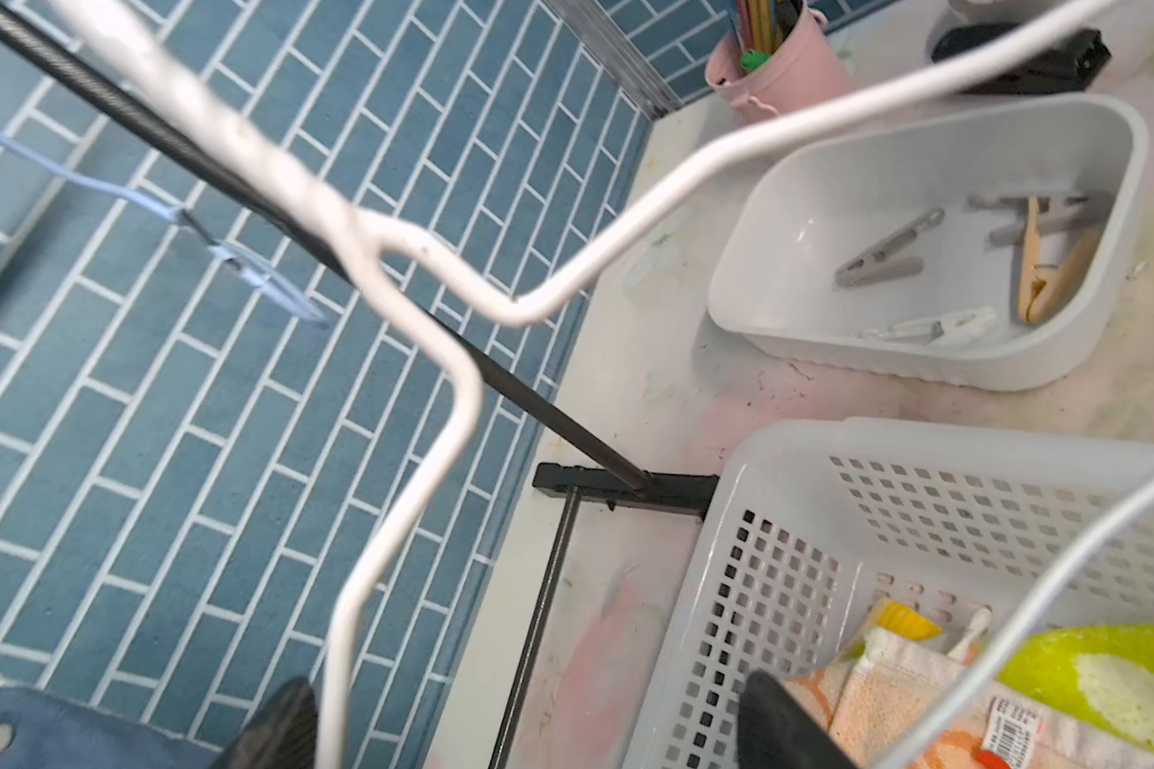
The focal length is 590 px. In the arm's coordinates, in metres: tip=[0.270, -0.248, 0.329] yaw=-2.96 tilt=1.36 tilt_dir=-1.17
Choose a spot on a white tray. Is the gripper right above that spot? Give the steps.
White tray: at (1010, 359)
Where the gripper would land: below the image
Gap right in the image ≈ 0.089 m
Gap up in the image ≈ 0.183 m
Image right, in the arm's axes = (cos(yaw), sin(yaw)) = (cos(-2.96), sin(-2.96)) = (-0.984, -0.181)
Image up, in the arm's axes = (-sin(yaw), cos(yaw)) = (0.181, -0.984)
Move = gap right × image right + gap up × image up = 0.089 × (-0.984, -0.181) + 0.183 × (0.181, -0.984) = (-0.054, -0.196) m
Goal = tip + move = (0.270, -0.248) + (-0.054, -0.196) = (0.216, -0.444) m
Distance to move = √((-0.054)² + (-0.196)²) = 0.203 m
Lined up (within 0.02 m)? 0.203 ≥ 0.02, so no
